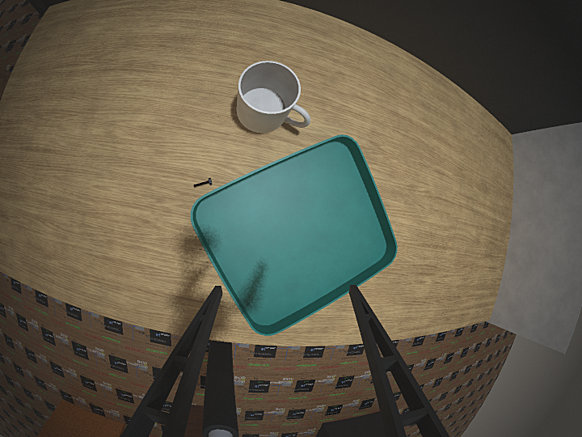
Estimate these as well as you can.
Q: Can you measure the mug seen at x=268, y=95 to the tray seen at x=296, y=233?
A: 254 millimetres.
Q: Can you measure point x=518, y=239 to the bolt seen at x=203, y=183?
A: 1008 millimetres.
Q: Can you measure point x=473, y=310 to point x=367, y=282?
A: 492 millimetres.
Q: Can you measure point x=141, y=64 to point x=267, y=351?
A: 1525 millimetres.
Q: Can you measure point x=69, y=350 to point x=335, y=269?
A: 1955 millimetres.
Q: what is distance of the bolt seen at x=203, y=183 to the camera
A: 369 millimetres.
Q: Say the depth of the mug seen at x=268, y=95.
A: 389 millimetres.
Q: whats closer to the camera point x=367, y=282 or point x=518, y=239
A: Point x=367, y=282.
